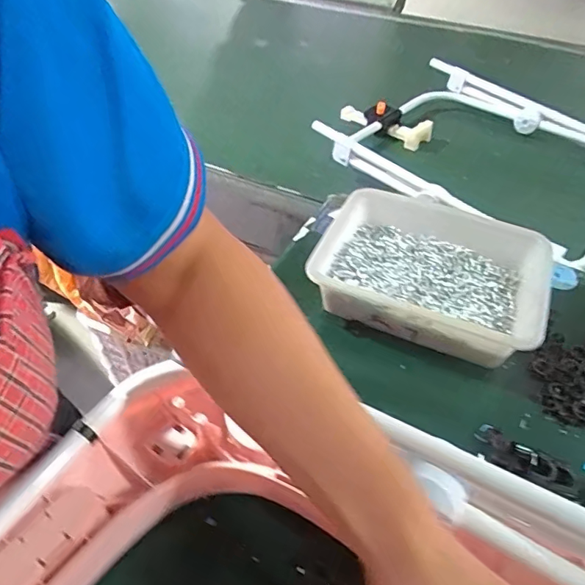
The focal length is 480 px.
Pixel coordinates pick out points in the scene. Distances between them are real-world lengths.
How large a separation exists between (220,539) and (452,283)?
0.363m

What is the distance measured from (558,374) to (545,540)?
0.788ft

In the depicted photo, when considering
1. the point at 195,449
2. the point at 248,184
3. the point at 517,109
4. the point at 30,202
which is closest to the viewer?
the point at 30,202

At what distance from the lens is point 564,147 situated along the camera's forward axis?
41.50 inches

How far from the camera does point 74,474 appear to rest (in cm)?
39.0

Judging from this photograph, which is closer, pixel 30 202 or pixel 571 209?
pixel 30 202

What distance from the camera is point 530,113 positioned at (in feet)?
3.714

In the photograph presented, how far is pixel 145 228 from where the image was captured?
236mm

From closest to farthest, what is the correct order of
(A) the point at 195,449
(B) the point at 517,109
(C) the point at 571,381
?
1. (A) the point at 195,449
2. (C) the point at 571,381
3. (B) the point at 517,109

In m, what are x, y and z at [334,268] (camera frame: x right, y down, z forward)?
(0.046, -0.026, 0.521)

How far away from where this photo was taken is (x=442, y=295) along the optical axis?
0.541 metres

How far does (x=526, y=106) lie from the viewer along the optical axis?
1.116 meters

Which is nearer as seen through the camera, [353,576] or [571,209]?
[353,576]

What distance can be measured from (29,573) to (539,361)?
1.603ft

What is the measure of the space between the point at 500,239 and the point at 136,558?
0.492 meters

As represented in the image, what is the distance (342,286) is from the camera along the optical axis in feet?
1.607

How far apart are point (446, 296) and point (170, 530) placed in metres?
0.364

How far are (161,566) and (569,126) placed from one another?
119.8cm

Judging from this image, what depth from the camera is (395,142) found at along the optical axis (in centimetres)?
98.6

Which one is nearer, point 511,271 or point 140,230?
point 140,230

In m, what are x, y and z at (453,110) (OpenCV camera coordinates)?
(0.356, -0.404, 1.063)

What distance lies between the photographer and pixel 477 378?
0.497m

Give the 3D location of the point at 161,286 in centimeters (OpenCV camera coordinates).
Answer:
(-7.9, -0.4, 28.8)
